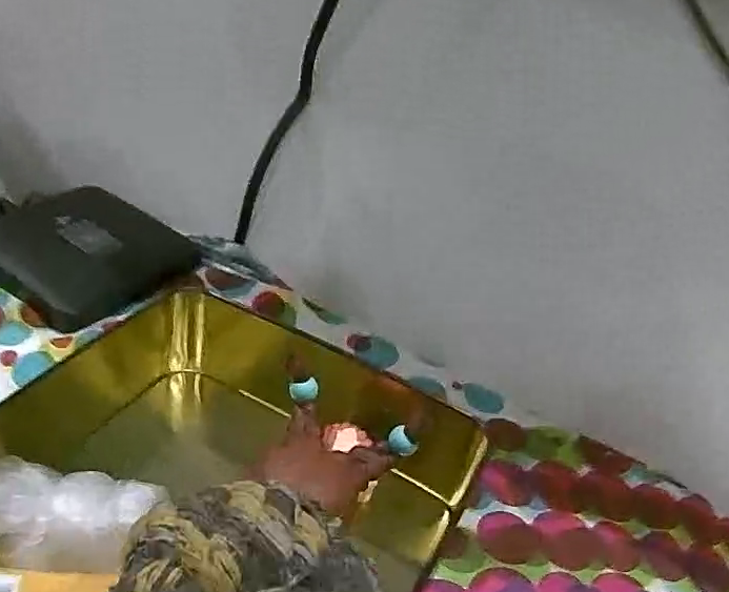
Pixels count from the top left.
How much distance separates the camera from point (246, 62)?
34.3 cm
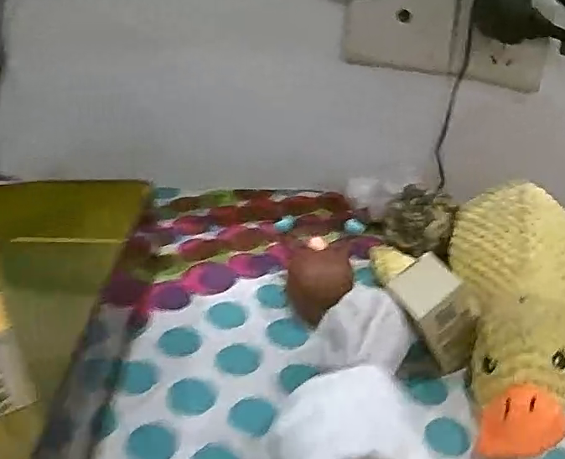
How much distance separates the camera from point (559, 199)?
45.5 cm
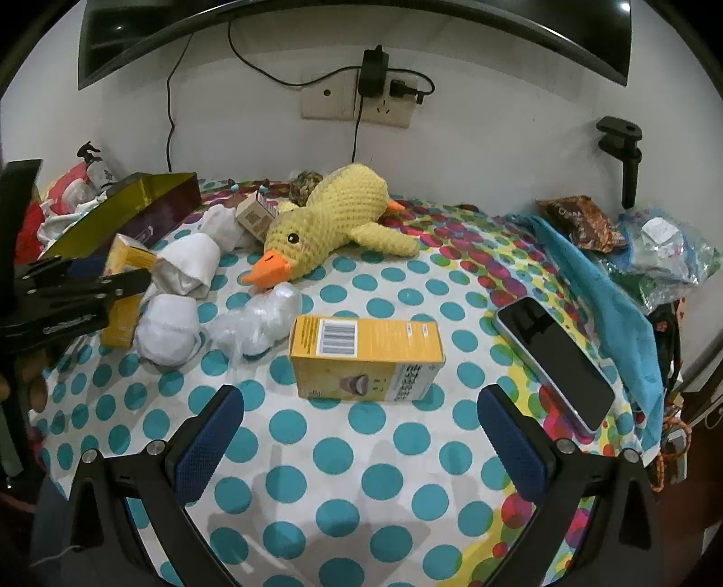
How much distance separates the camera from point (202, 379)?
17.6 cm
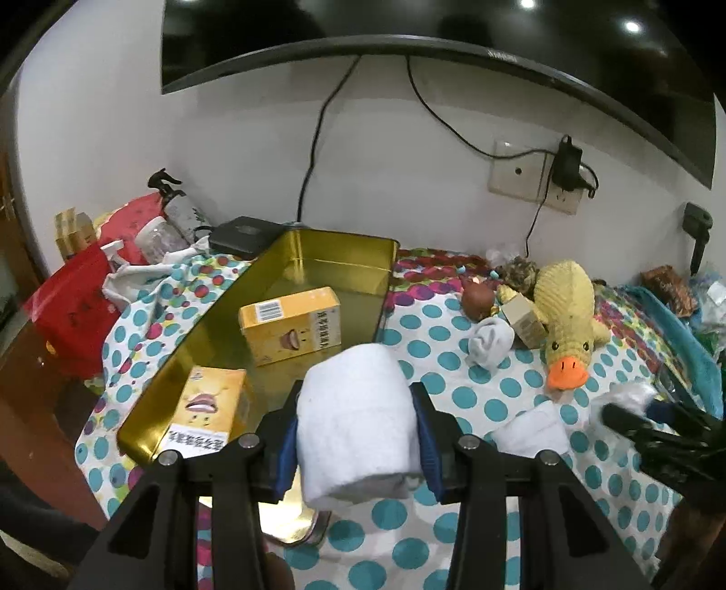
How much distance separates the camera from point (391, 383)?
9.7 cm
